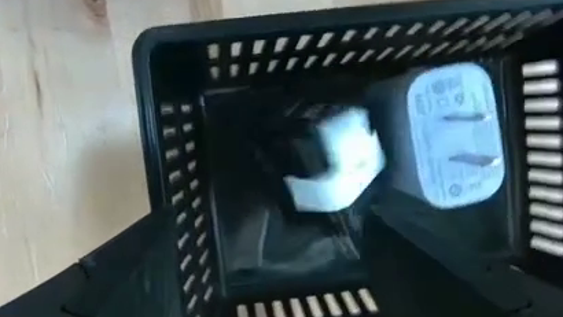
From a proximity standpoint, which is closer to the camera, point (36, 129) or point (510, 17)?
point (510, 17)

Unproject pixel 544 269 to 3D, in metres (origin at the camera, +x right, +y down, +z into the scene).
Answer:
(0.104, 0.044, 0.190)

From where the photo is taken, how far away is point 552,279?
18.5 centimetres

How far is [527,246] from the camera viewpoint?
198mm

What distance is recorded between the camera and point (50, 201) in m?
0.169

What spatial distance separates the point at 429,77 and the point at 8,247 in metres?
0.167

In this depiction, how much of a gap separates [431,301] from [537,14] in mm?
108

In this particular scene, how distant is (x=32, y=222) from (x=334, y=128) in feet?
0.404

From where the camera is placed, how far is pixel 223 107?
0.566 feet

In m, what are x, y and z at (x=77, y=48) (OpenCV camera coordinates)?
(-0.079, -0.042, 0.165)

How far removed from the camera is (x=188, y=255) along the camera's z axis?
0.139 m

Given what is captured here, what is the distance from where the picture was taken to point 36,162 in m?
0.166

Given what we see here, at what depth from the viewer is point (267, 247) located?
18.2cm

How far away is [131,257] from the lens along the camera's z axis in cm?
7.4

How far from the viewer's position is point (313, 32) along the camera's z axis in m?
0.129

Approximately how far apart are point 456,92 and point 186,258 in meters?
0.098

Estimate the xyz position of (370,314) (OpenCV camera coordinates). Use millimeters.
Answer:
(32, 57, 167)

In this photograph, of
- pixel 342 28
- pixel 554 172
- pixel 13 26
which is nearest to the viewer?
pixel 342 28

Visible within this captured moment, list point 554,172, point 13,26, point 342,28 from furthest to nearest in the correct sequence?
point 554,172 > point 13,26 > point 342,28

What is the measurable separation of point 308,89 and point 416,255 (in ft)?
0.340

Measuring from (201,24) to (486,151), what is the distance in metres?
0.096

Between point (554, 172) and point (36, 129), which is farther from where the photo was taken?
point (554, 172)

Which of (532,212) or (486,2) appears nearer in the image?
(486,2)
